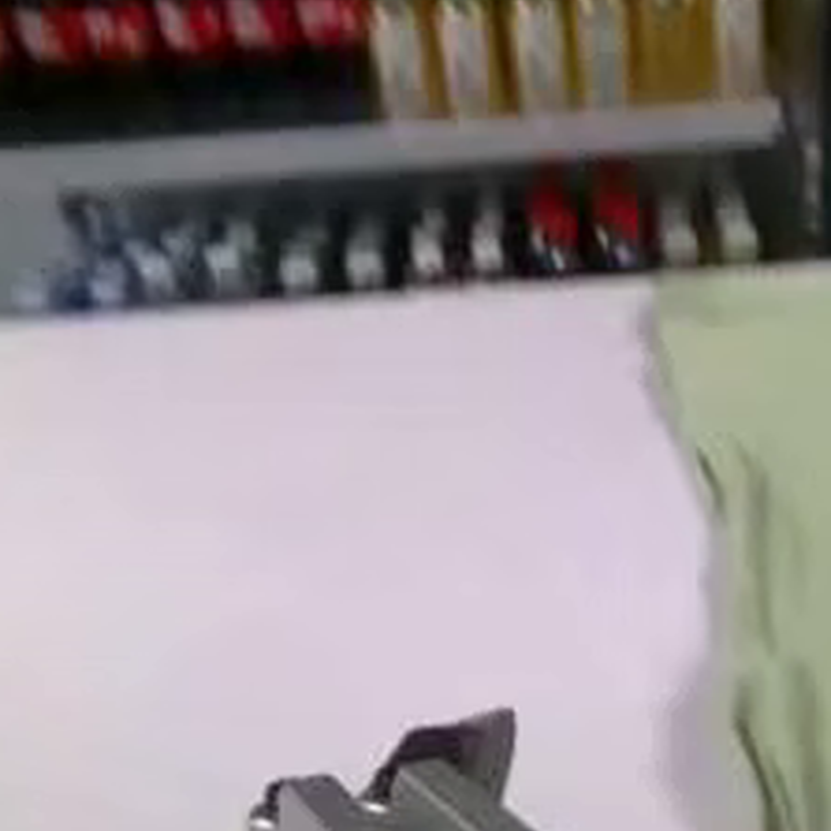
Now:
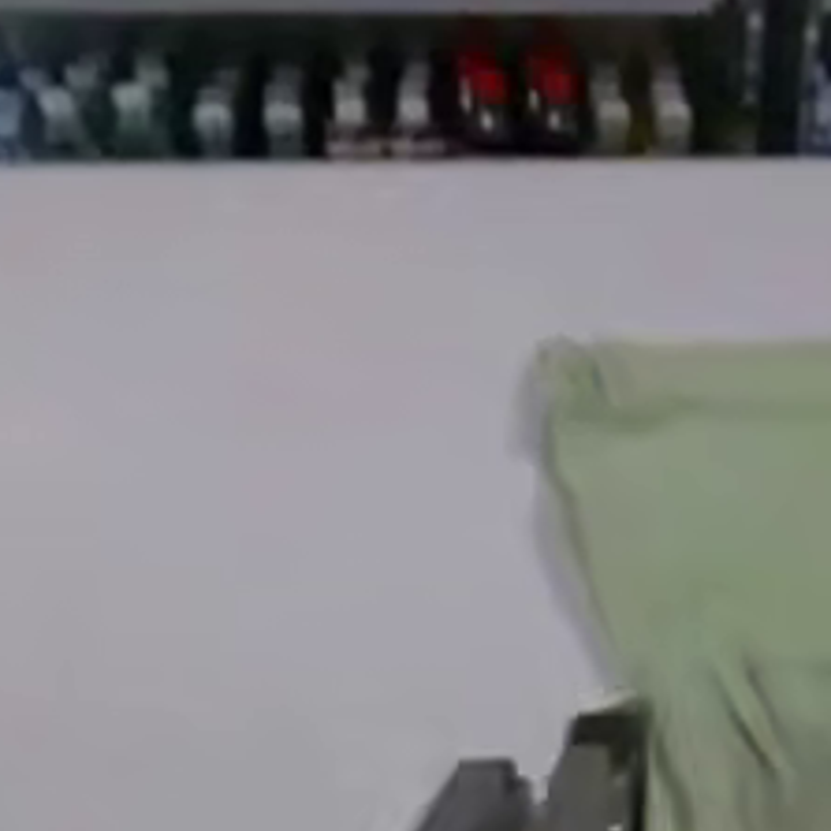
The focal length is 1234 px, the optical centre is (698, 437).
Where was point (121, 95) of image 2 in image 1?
[213, 256]
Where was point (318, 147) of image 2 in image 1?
[397, 289]
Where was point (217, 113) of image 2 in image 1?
[303, 266]
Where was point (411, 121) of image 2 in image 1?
[485, 262]
